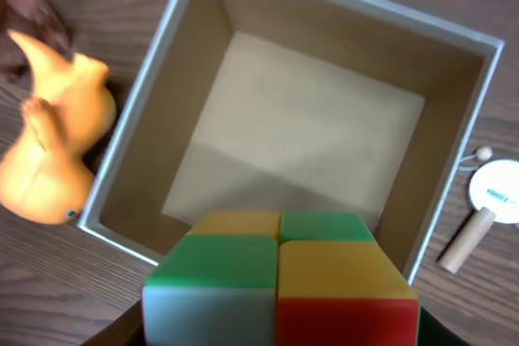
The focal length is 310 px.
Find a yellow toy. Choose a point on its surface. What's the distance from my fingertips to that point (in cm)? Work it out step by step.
Where the fingertips would meet: pixel (275, 286), depth ≈ 9.5 cm
Yellow toy: pixel (42, 178), depth ≈ 23.3 cm
Forward = object depth - fingertip depth = 23.3 - 9.5 = 13.8 cm
Right of the fingertips ≈ -17.6 cm
Down from the fingertips ≈ -3.0 cm
Total distance = √(forward² + right² + down²) = √(13.8² + (-17.6)² + (-3.0)²) = 22.6 cm
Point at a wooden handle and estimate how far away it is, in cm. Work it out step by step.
Position in the image: (481, 222)
Edge pixels: (445, 269), (490, 209)
Size in pixels = √((490 - 445)² + (269 - 209)²) = 75 px
Real size ≈ 5.9 cm
Distance from the camera = focal length · real size / size in pixels = 310 · 5.9 / 75 = 24.4 cm
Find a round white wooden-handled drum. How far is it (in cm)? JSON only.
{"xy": [506, 186], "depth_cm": 24.6}
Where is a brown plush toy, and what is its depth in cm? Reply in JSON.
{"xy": [25, 15], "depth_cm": 25.7}
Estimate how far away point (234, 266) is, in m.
0.07
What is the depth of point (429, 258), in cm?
26.2
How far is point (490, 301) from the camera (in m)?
0.26
